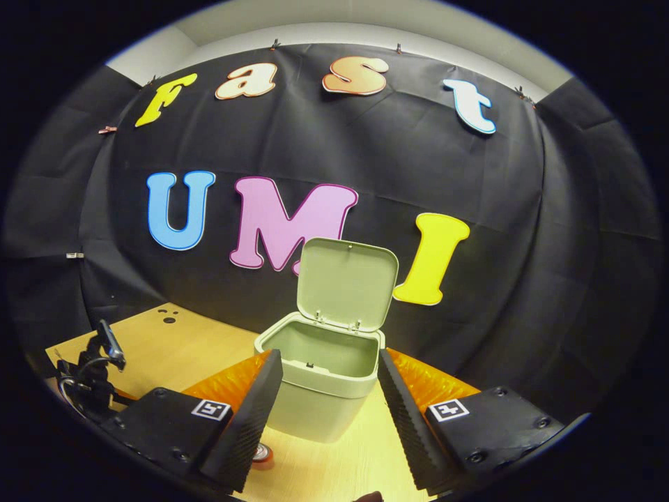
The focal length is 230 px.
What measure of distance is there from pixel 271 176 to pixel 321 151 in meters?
0.15

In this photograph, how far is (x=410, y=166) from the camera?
1.699 ft

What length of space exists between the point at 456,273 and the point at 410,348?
0.33 meters

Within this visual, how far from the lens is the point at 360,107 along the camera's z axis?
498 mm

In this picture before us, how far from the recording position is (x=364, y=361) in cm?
43.0

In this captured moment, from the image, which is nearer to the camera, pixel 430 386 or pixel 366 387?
pixel 430 386

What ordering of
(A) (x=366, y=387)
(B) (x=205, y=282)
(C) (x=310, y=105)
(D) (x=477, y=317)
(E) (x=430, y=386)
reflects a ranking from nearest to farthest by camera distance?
(E) (x=430, y=386)
(A) (x=366, y=387)
(C) (x=310, y=105)
(D) (x=477, y=317)
(B) (x=205, y=282)

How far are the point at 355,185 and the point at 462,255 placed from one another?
364 mm

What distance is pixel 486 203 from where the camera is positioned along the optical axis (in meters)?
0.51

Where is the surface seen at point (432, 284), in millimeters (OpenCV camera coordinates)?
(275, 105, 575)

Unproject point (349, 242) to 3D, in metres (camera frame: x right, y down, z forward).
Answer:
(0.027, -0.017, 0.405)

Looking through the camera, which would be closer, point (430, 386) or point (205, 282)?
point (430, 386)

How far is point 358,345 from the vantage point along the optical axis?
1.414 ft

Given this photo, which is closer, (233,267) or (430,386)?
(430,386)

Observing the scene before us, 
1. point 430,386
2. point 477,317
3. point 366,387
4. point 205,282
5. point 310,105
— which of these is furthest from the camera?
point 205,282

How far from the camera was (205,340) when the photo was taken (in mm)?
637

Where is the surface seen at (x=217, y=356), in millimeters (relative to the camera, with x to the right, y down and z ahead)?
(-378, 384, 571)

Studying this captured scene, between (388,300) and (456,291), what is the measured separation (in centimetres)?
31.0

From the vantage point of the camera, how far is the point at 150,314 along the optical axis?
67.3 centimetres

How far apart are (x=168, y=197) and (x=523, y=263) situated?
118.3cm

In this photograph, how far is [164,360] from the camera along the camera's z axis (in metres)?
0.47

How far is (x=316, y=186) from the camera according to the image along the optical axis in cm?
55.4

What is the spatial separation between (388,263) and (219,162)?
0.58m
